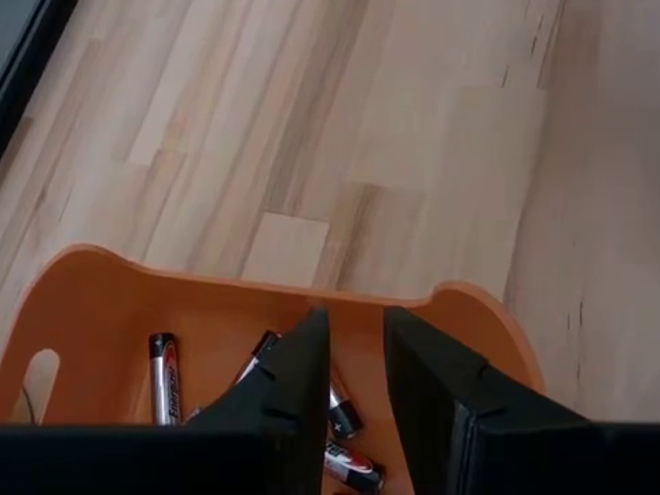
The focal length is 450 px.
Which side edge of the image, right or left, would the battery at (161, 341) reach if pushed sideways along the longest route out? right
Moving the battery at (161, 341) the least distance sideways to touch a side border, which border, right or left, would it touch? left
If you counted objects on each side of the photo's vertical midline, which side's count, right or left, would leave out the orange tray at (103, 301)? right
